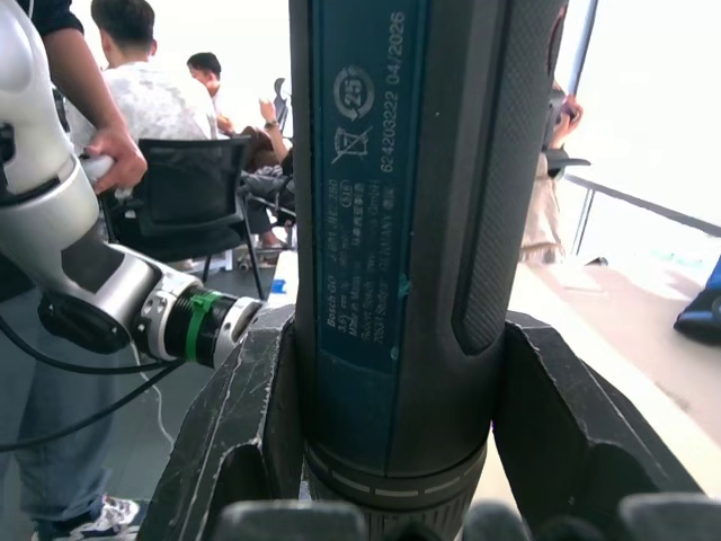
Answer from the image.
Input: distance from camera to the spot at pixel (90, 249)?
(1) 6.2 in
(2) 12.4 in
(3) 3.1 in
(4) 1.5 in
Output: (2)
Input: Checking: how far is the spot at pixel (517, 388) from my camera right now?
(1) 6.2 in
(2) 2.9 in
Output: (2)
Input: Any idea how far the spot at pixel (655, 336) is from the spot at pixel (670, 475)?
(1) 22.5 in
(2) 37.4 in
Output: (1)
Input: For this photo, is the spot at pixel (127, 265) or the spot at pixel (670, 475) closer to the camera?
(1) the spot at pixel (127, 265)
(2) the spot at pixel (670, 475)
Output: (2)
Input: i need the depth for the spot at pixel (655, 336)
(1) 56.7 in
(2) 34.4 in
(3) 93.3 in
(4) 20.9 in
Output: (4)
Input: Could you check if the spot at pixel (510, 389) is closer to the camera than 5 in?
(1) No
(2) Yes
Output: (2)
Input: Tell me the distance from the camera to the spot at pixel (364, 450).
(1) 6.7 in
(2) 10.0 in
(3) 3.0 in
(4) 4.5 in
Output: (3)
